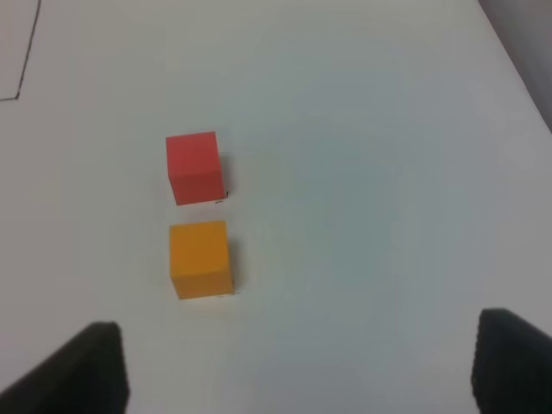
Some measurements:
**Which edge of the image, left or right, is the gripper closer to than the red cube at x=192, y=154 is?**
right

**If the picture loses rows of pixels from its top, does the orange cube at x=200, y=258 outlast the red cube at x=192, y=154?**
yes

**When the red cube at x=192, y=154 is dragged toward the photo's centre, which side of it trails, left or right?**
left

